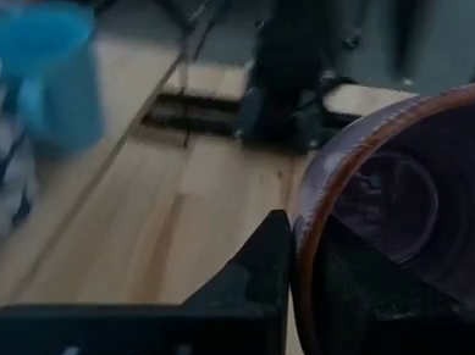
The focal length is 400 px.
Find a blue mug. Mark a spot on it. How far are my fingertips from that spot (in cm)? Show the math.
Where the fingertips would meet: at (303, 232), depth ≈ 11.0 cm
Blue mug: at (39, 38), depth ≈ 32.4 cm
Ahead = object depth − fingertip depth = 32.4 − 11.0 = 21.4 cm
Right of the fingertips ≈ -19.8 cm
Down from the fingertips ≈ -12.3 cm
Total distance = √(ahead² + right² + down²) = √(21.4² + (-19.8)² + (-12.3)²) = 31.6 cm
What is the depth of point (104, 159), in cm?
35.4
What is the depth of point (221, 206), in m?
0.504
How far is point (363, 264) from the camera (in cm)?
7.3
